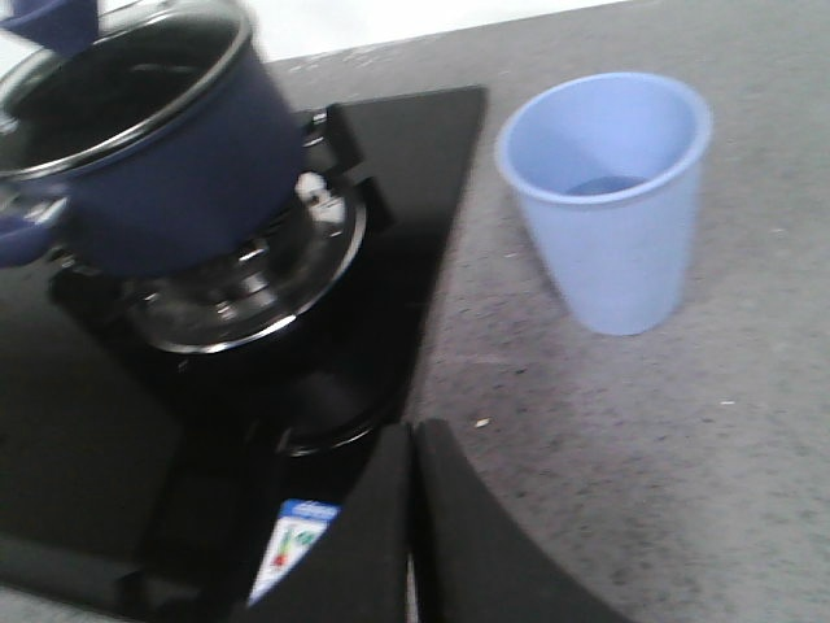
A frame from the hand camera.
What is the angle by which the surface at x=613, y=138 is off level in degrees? Around 67 degrees
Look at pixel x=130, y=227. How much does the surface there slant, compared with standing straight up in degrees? Around 6 degrees
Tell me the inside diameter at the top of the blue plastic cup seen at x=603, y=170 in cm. Around 8.1 cm
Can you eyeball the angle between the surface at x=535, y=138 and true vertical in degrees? Around 21 degrees
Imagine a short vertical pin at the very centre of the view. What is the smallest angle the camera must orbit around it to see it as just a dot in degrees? Around 42 degrees
